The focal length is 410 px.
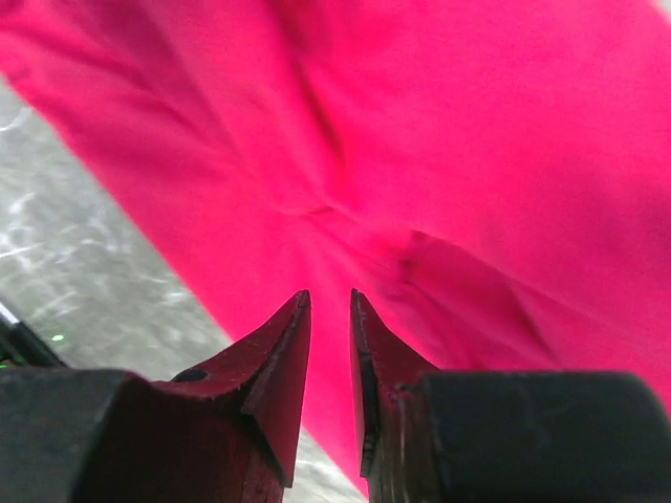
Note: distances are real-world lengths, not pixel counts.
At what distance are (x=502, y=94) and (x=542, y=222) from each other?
0.04 metres

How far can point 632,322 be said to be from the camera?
143 mm

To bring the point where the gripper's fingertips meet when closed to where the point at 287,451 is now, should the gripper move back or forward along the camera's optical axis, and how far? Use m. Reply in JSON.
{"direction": "back", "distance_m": 0.034}

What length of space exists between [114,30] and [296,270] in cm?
13.7

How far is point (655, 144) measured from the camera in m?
0.13

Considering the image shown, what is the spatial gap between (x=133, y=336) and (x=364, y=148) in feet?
0.66

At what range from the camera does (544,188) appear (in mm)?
138

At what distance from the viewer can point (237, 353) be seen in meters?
0.09

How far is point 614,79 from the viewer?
12.7 cm

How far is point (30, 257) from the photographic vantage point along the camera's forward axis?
0.27 metres

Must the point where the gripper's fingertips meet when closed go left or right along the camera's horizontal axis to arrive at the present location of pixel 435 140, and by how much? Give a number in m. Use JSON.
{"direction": "right", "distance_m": 0.037}

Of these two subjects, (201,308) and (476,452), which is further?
(201,308)

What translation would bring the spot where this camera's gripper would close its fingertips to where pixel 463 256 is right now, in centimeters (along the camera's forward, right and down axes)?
(1.5, 5.3, -1.6)

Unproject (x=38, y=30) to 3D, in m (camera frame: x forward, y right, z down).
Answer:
(0.201, -0.151, -0.108)

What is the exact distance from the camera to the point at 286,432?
113 mm

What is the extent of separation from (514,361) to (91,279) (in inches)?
9.72

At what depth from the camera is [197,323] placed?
237mm

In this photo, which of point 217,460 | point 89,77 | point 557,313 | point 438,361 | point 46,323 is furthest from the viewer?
point 46,323

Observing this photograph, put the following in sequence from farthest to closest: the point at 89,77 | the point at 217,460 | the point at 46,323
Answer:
1. the point at 46,323
2. the point at 89,77
3. the point at 217,460

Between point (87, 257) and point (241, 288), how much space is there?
0.12m

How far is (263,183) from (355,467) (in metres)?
0.16

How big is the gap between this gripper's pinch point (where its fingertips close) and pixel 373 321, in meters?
0.04

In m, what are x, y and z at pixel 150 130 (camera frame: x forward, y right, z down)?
(0.200, -0.095, -0.058)

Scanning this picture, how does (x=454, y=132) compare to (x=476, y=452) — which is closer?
(x=476, y=452)

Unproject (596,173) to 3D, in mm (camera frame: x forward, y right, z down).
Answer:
(135, 83, -25)

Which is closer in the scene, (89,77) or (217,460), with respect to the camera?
(217,460)

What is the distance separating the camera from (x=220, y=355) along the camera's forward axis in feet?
0.29
